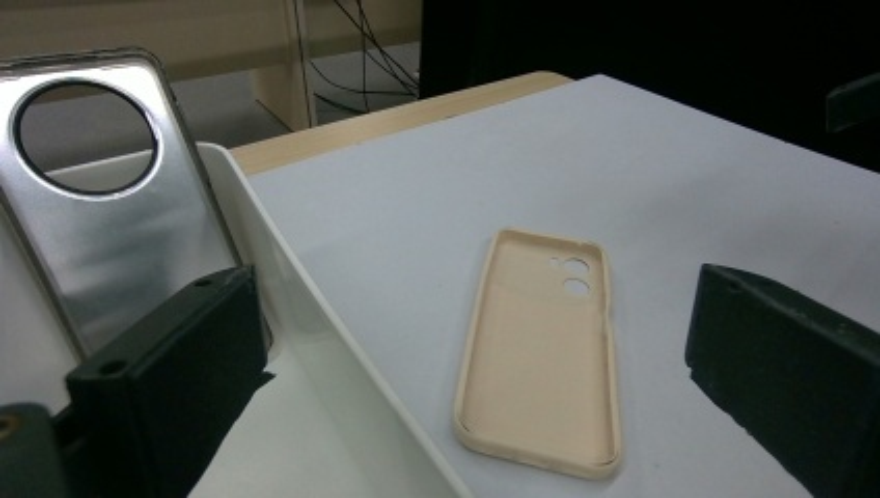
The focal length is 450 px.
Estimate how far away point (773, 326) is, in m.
0.072
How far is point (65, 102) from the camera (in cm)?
201.6
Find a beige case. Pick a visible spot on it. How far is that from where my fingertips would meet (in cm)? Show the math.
Where the fingertips would meet: at (477, 279), depth ≈ 11.4 cm
Beige case: at (536, 399), depth ≈ 23.7 cm
Ahead = object depth - fingertip depth = 23.7 - 11.4 = 12.3 cm
Right of the fingertips ≈ 4.1 cm
Down from the fingertips ≈ 7.2 cm
Straight-line distance = √(ahead² + right² + down²) = √(12.3² + 4.1² + 7.2²) = 14.8 cm
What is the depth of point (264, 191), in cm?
37.2
